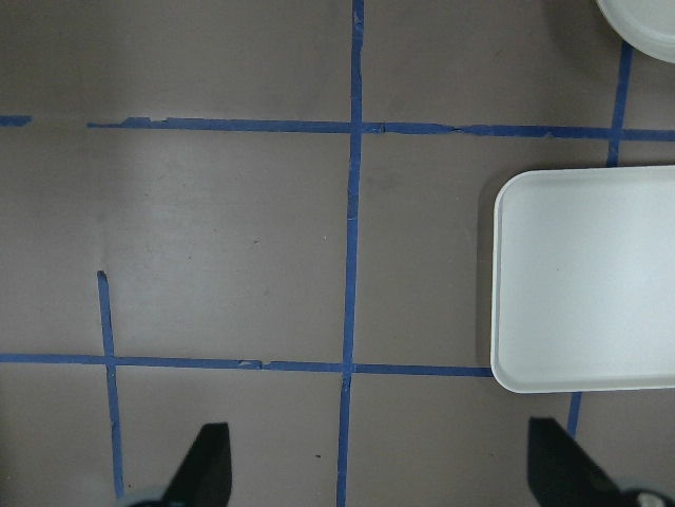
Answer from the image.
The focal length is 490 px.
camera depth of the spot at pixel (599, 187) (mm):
458
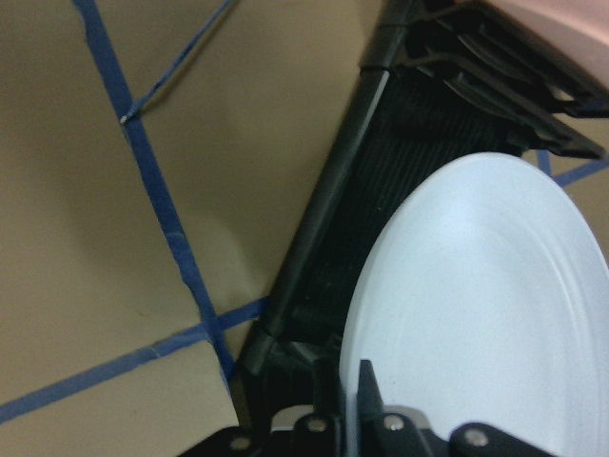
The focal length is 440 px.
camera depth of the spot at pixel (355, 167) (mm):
231
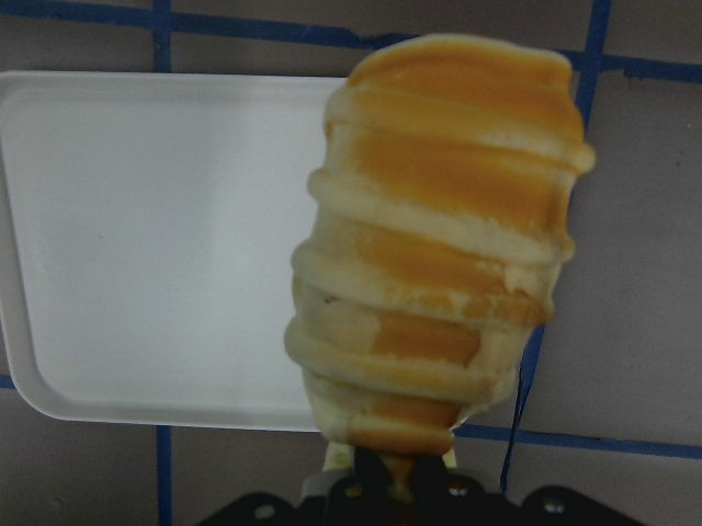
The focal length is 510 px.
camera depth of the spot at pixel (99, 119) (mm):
293
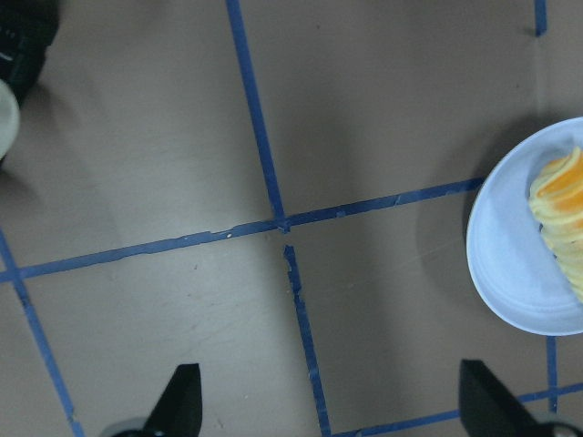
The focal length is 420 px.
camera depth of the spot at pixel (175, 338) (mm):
397
